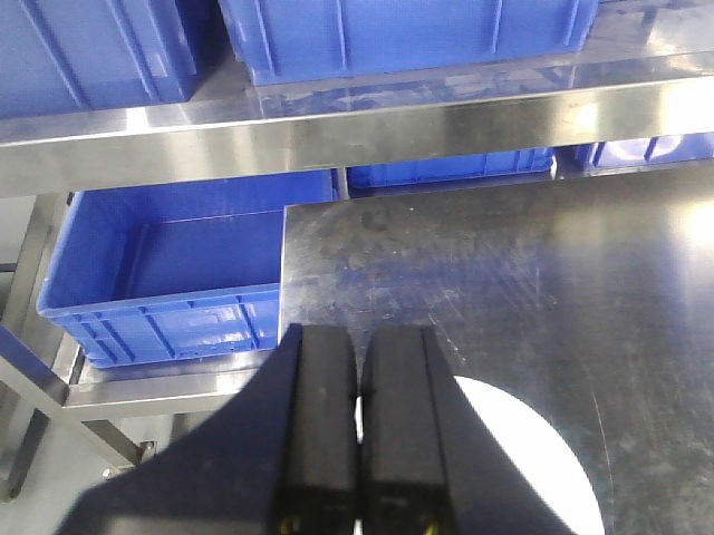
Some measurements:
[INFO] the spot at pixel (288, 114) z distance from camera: 46.6 centimeters.
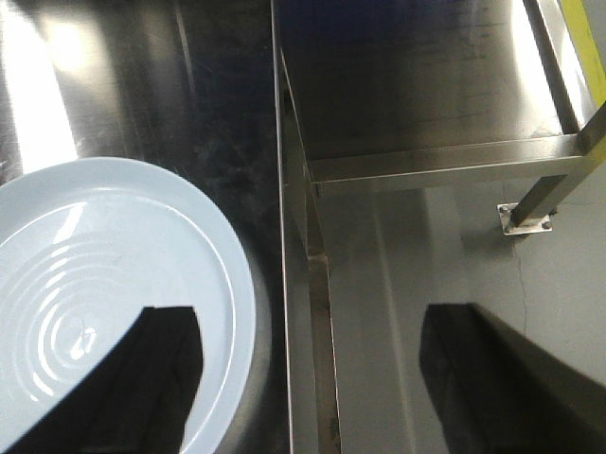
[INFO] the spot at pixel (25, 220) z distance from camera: 26.0 centimeters.
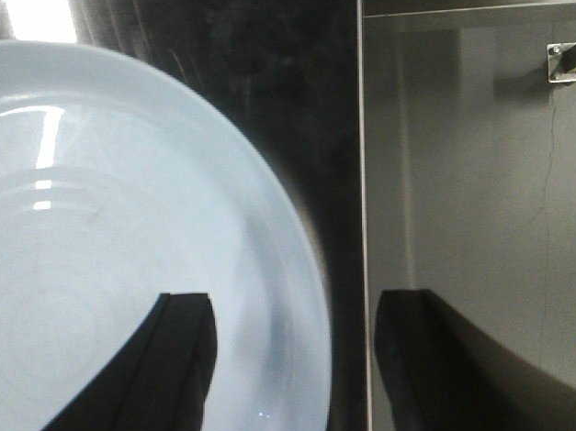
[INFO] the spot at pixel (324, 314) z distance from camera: 13.1 centimeters.
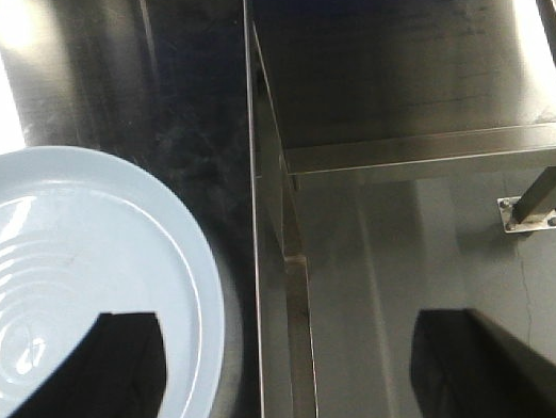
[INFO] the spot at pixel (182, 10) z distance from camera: 31.6 centimeters.
